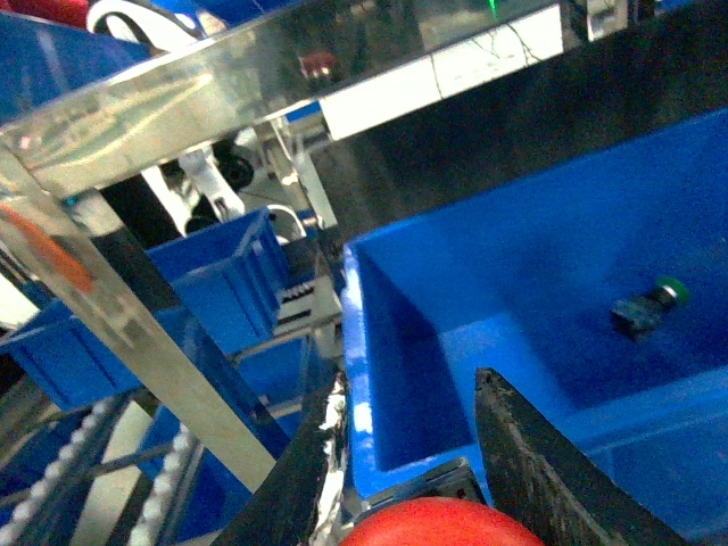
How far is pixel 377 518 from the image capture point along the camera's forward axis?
0.228ft

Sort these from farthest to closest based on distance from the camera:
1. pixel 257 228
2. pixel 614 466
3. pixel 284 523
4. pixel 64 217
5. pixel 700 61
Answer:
pixel 257 228 > pixel 700 61 > pixel 614 466 > pixel 64 217 > pixel 284 523

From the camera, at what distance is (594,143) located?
1.673 ft

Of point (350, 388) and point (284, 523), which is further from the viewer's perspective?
point (350, 388)

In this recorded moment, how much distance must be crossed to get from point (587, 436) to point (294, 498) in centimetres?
20.6

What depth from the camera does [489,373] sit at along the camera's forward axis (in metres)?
0.097

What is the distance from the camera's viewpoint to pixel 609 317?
1.711 feet

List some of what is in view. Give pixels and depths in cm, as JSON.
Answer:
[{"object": "green button", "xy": [650, 306], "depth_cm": 48.6}, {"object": "red button", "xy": [421, 526], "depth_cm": 6.5}]

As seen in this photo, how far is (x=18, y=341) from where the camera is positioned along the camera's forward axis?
2.484 feet

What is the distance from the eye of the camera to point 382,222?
535mm

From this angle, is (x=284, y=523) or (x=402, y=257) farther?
(x=402, y=257)

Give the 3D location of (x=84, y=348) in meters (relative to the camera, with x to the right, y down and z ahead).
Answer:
(-0.493, 0.114, 0.778)

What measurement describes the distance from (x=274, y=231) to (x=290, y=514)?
0.950m

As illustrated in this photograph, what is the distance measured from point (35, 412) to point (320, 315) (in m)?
0.625

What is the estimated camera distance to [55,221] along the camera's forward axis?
0.218 m

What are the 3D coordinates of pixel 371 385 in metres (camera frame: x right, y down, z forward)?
(-0.003, 0.073, 0.327)

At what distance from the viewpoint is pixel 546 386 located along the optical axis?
1.570 feet
